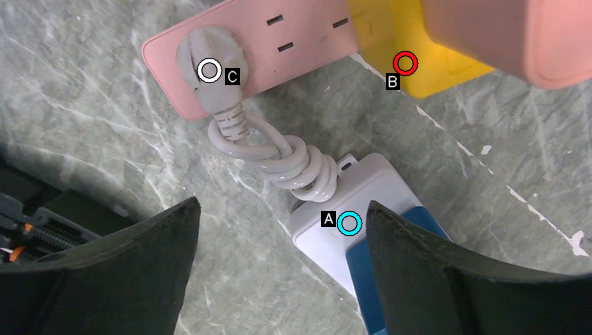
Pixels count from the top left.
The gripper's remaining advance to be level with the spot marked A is 1.2 centimetres.
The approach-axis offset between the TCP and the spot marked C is 3.2 centimetres.
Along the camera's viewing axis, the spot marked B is 9.5 centimetres out.
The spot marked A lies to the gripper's right.
